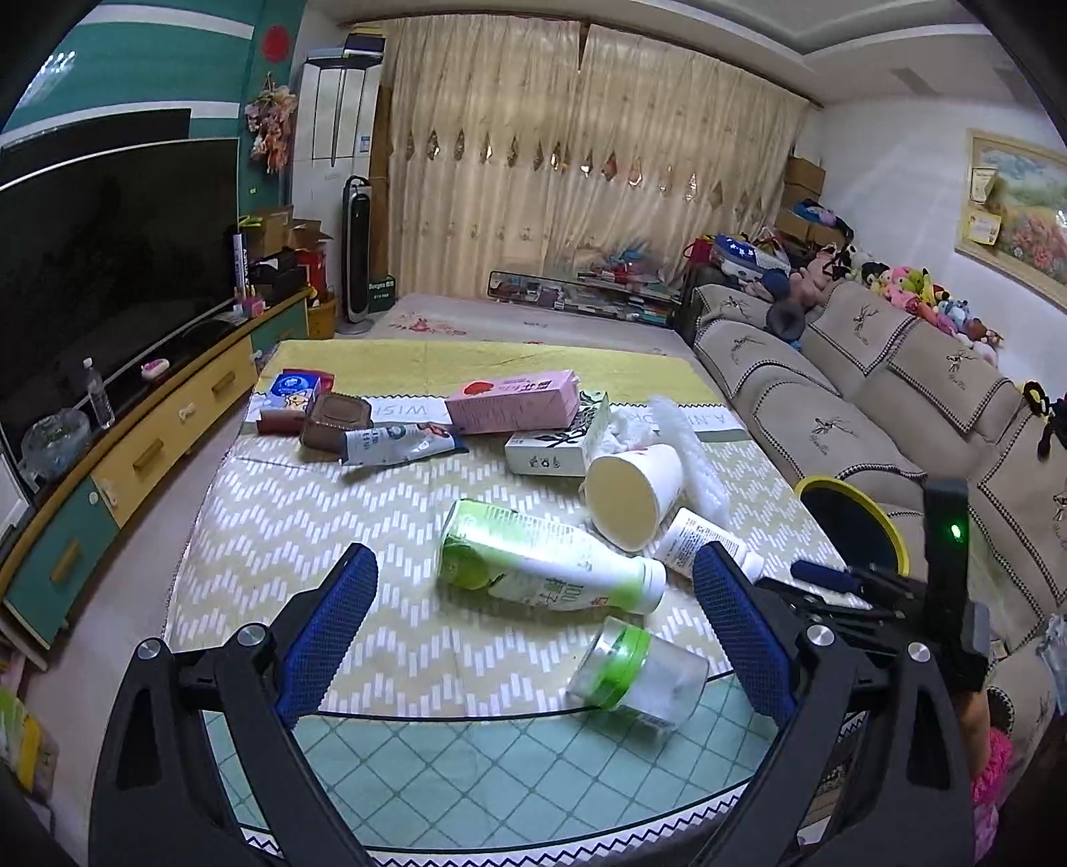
Operator: Find the distance between the white-and-blue plastic wrapper at [391, 443] and the camera. Report lengths in millimeters. Tell me briefly.
Robot: 349 mm or so.
Operator: How wide should I open the fingers to get around the paper cup at [631, 489], in millimeters? Tell me briefly.
Robot: 78 mm or so.
Operator: Which is the far one, the white box at [535, 453] or the paper cup at [631, 489]? Tell me briefly.
Robot: Looks like the white box.
